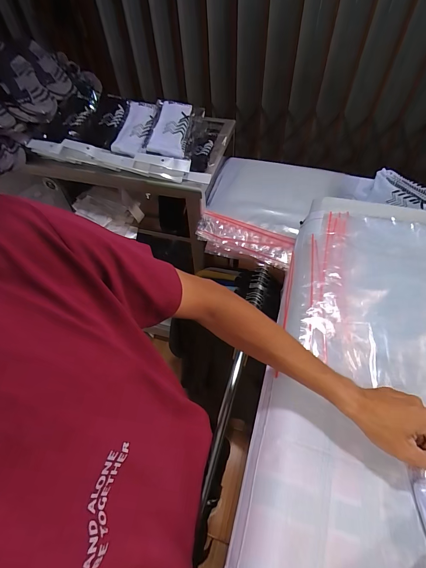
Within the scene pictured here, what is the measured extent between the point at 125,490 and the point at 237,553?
0.24 metres

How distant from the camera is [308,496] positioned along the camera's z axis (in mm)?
382

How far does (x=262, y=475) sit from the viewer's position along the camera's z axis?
1.346 ft

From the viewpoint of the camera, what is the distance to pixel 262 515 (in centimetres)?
37.9

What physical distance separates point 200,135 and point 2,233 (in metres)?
0.74

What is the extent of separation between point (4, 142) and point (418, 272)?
101.8 centimetres

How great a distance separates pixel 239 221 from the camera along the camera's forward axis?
0.80 metres

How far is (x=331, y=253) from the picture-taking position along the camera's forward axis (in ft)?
1.99

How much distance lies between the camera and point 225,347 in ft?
3.58

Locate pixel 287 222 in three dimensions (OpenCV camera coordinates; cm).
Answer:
(19.6, -16.1, 78.3)

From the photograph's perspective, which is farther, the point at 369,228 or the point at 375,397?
the point at 369,228

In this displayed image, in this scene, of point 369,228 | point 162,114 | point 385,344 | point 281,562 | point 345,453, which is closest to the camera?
point 281,562

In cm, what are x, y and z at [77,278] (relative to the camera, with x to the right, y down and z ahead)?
(-11.2, -0.4, 24.6)

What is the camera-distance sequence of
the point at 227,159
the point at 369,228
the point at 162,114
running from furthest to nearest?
the point at 227,159, the point at 162,114, the point at 369,228

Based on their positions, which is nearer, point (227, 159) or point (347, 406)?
point (347, 406)

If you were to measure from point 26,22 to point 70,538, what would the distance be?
2457 mm

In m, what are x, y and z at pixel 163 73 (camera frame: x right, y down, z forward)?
(-0.335, -1.416, 2.003)

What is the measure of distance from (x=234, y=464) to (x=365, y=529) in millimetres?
1039

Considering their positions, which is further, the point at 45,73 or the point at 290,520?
the point at 45,73

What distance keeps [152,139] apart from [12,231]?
25.42 inches

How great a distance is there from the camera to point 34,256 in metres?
0.22

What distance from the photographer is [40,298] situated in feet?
0.70

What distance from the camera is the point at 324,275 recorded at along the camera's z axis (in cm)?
57.3
